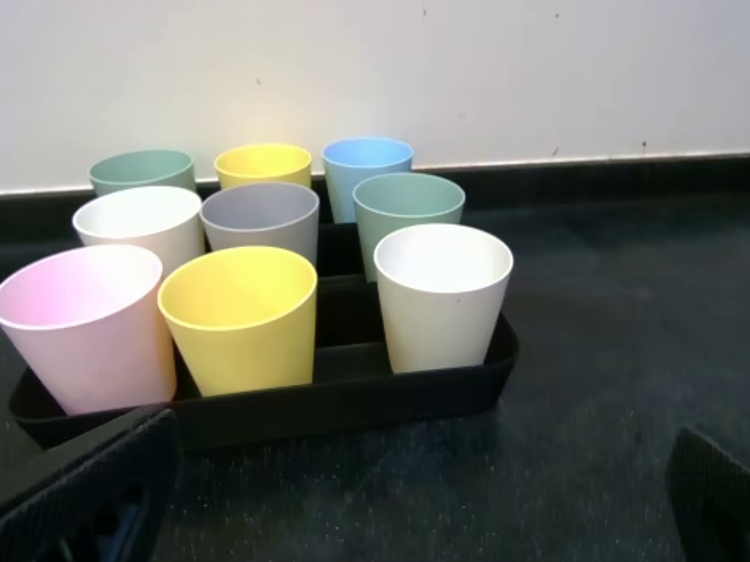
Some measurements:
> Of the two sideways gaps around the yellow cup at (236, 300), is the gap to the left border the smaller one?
yes
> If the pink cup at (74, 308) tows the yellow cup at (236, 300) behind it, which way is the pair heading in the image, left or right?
left
